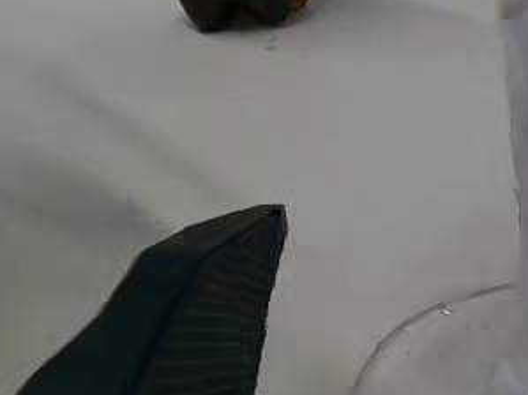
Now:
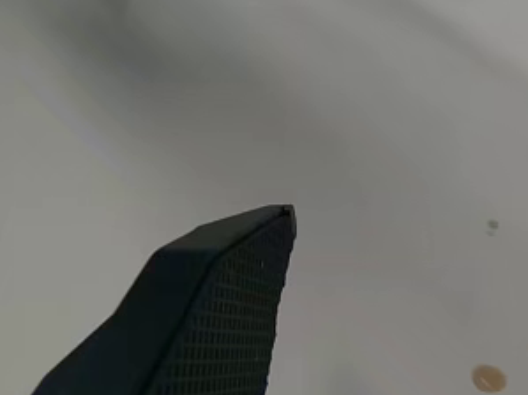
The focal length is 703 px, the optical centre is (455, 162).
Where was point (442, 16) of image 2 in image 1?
[211, 209]
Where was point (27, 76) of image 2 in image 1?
out of view
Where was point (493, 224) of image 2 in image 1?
out of view
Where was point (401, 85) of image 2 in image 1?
hidden
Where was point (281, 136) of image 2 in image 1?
out of view
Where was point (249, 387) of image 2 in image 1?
on the gripper
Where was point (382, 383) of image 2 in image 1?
out of view
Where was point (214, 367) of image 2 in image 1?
on the gripper
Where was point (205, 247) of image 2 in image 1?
on the gripper
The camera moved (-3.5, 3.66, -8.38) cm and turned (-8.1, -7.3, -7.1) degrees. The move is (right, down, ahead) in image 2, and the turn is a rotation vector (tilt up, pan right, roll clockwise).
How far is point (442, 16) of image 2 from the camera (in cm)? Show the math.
Same point in image 1: (211, 209)
Lens distortion: small
With the camera's turn undone = (211, 209) rotated by (8.1, 7.3, 7.1) degrees = (309, 86)
Parallax in x = 309 - 442 = -133 px
Pixels from centre = 309 - 455 = -146 px
Depth = (focal length · move right - pixels from centre · move ahead) / parallax = (703 · (-3.5) - (-146) · (-8.38)) / (-133) = (-2460.5 - 1223.48) / (-133) = -3683.98 / (-133) = 27.7 cm
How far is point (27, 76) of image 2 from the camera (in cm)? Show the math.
Same point in image 1: out of view, so can't triangulate
Depth by eye ≈ 24.1 cm
